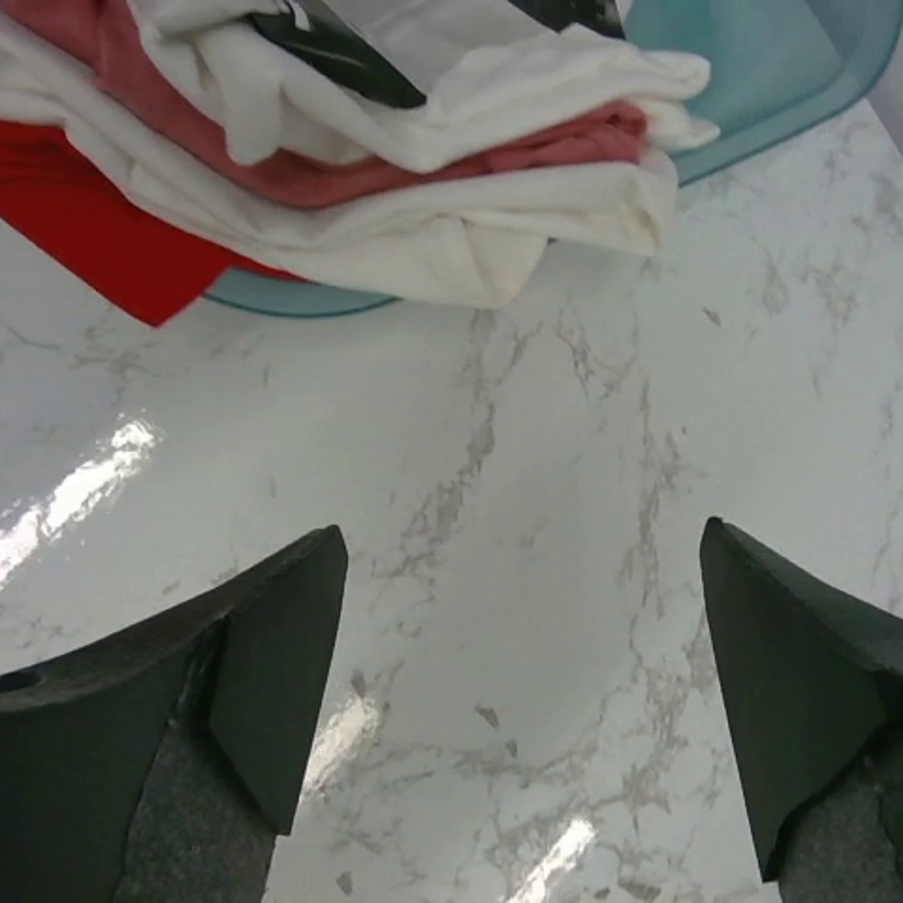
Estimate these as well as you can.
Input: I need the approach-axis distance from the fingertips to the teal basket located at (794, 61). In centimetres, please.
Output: 34.4 centimetres
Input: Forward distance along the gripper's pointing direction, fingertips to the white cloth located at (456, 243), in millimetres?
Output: 114 millimetres
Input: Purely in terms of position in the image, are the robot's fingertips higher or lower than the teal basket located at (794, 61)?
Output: Lower
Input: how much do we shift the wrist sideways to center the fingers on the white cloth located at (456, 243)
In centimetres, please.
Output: Left: 2.0 centimetres
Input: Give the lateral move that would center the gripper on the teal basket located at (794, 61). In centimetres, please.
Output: Right: 15.0 centimetres
